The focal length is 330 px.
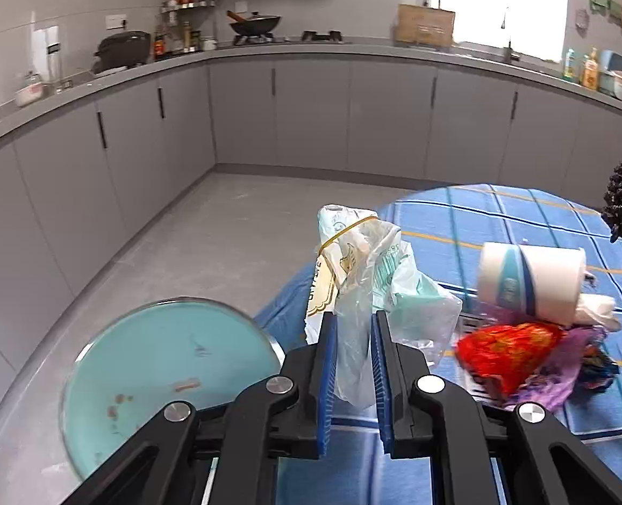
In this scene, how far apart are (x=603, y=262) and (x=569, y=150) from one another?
5.144ft

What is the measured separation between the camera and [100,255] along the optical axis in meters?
1.177

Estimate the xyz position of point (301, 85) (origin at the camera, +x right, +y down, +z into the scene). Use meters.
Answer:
(-0.067, -0.873, 1.586)

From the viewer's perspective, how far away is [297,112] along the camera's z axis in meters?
1.689

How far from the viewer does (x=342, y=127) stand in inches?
66.15

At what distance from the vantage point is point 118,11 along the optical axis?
134.6 centimetres

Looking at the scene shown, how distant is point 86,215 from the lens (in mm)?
1062

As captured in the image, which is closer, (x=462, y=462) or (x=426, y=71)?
(x=462, y=462)

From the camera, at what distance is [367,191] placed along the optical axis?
1804 mm

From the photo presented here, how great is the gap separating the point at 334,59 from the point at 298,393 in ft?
5.625

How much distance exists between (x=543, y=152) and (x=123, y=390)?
197.9 cm

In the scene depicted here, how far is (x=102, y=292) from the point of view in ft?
3.880

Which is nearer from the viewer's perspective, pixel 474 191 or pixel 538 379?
pixel 538 379

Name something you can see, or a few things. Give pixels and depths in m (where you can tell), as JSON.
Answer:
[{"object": "paper cup", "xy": [529, 280], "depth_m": 0.212}, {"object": "purple wrapper", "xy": [562, 382], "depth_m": 0.165}, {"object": "crumpled clear plastic bag", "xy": [379, 274]}, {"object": "red wrapper", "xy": [508, 350], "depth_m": 0.209}, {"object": "round turquoise bin", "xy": [164, 371], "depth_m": 0.356}]

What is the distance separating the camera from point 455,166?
1.638 metres

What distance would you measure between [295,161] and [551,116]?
4.820 ft

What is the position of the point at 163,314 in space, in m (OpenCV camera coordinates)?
(-0.157, 0.065, 0.324)

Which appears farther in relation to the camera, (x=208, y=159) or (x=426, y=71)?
(x=208, y=159)
